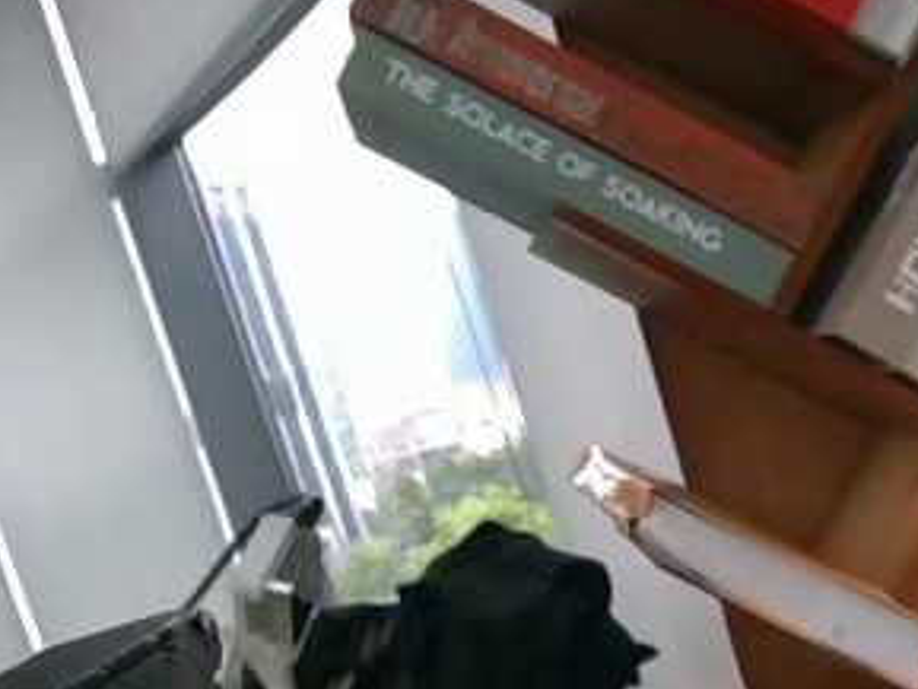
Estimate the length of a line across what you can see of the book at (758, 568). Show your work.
True span ≈ 3.3 cm
Edge pixels: (740, 604), (775, 536)
Span in the image = √((775 − 740)² + (604 − 536)²) = 76 px
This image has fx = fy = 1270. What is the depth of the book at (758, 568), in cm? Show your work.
Distance from the camera = focal length × true span / span in the image = 1270 × 3.3 / 76 = 55.1 cm
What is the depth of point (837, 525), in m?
0.744
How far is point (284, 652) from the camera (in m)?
0.500
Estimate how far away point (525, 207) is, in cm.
59.8
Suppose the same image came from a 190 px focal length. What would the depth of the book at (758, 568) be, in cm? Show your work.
Distance from the camera = focal length × true span / span in the image = 190 × 3.3 / 76 = 8.2 cm
